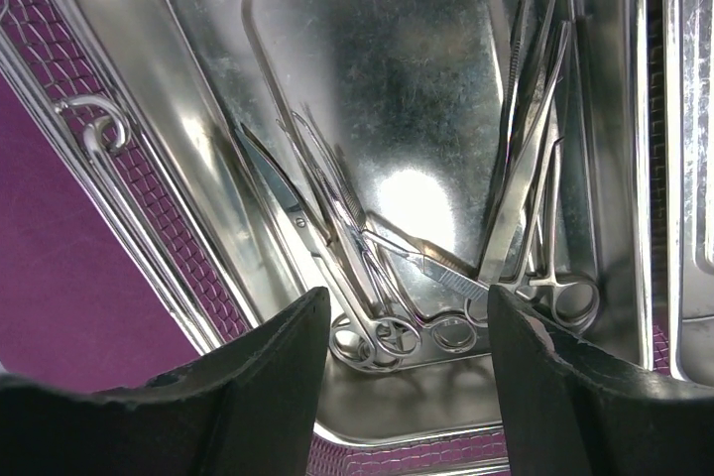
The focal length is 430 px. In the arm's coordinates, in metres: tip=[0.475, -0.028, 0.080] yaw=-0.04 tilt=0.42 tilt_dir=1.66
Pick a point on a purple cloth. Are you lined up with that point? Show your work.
Purple cloth: at (82, 332)
Spot straight below the gripper: (415, 223)
Offset right in the image ≈ -0.197 m
Offset up in the image ≈ -0.077 m
Image right, in the arm's axes = (cos(yaw), sin(yaw)) = (cos(-0.04), sin(-0.04)) = (0.999, -0.040)
Image up, in the arm's axes = (-sin(yaw), cos(yaw)) = (0.040, 0.999)
Move = offset right · image right + offset up · image up = -0.197 · (0.999, -0.040) + (-0.077) · (0.040, 0.999) = (-0.200, -0.069) m
Goal = tip + move = (0.475, -0.028) + (-0.200, -0.069) = (0.275, -0.097) m
Distance to move = √((-0.200)² + (-0.069)²) = 0.212 m
Lined up (within 0.02 m)? 0.212 ≥ 0.02, so no
